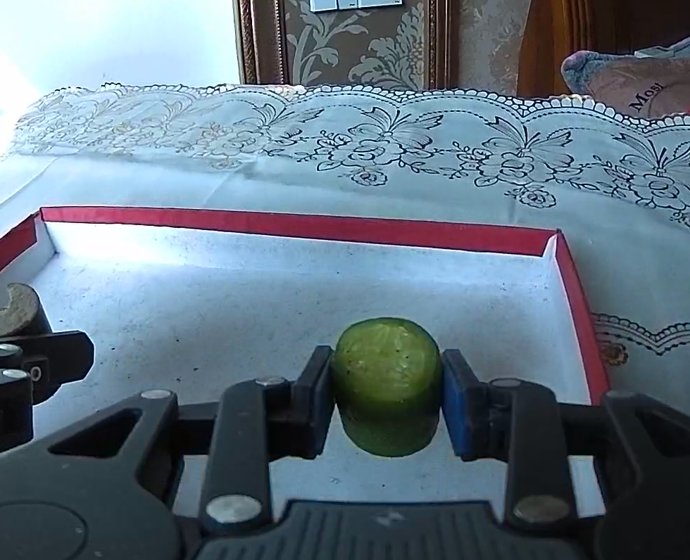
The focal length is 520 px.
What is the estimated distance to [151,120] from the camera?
0.516m

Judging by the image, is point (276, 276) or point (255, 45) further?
point (255, 45)

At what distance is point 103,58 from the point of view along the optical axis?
2.452 ft

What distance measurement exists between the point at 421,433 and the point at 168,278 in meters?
0.198

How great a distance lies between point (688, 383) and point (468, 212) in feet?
0.581

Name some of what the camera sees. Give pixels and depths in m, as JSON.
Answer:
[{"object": "green chunk", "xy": [388, 383], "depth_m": 0.124}, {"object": "red-rimmed tray", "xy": [298, 224], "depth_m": 0.270}]

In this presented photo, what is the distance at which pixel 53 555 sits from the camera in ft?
0.153

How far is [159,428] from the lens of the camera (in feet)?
0.262

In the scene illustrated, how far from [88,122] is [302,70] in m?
0.423

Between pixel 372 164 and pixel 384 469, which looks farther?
pixel 372 164

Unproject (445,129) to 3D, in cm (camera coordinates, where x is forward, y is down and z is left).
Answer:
(44.2, -13.2, -8.7)

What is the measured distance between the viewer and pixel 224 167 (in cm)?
40.4

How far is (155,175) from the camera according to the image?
39.8 cm

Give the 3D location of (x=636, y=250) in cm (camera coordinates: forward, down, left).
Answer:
(28.0, -1.5, -17.4)

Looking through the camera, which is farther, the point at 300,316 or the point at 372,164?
the point at 372,164

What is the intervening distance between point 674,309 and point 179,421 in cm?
24.7

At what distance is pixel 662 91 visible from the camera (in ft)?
2.586

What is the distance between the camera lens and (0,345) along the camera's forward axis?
5.55 inches
